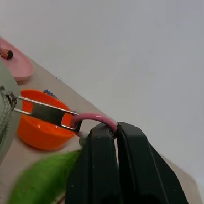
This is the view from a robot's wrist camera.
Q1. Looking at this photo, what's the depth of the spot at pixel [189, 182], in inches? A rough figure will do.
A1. Measured from the camera, the spot at pixel [189, 182] is 24 in away.

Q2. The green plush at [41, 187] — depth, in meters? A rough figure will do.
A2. Measured from the camera, the green plush at [41, 187] is 0.11 m away.

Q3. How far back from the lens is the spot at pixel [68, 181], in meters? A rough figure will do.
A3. Measured from the camera, the spot at pixel [68, 181] is 0.06 m away.

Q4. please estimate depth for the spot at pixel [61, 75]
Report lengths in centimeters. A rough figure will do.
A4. Looking through the camera, the spot at pixel [61, 75] is about 65 cm away.

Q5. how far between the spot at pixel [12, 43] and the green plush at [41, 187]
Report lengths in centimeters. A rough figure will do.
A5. The segment joining the spot at pixel [12, 43] and the green plush at [41, 187] has a length of 62 cm.

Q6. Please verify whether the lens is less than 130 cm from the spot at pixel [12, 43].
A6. yes

